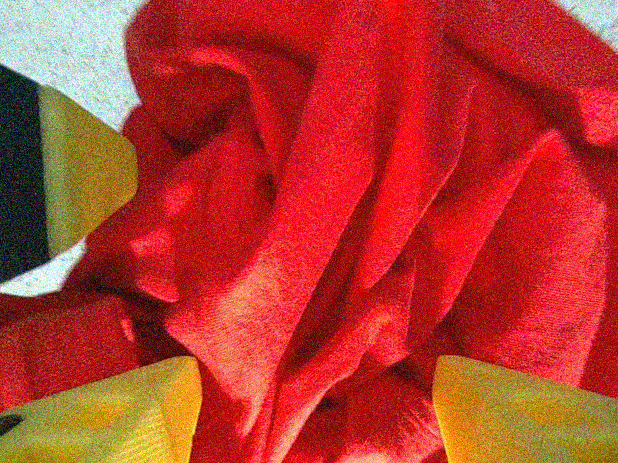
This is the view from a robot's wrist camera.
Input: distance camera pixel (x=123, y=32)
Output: ~10.3 inches
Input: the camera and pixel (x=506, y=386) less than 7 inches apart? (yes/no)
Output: yes
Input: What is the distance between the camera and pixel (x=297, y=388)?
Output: ~4.2 inches
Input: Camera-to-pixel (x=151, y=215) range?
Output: ~4.6 inches
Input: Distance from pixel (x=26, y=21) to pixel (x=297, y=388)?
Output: ~13.8 inches
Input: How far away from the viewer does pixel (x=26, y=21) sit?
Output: ~11.4 inches
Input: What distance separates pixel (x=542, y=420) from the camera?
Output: ~2.8 inches
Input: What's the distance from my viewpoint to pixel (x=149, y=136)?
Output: ~5.7 inches
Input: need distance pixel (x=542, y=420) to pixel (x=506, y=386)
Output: ~0.4 inches
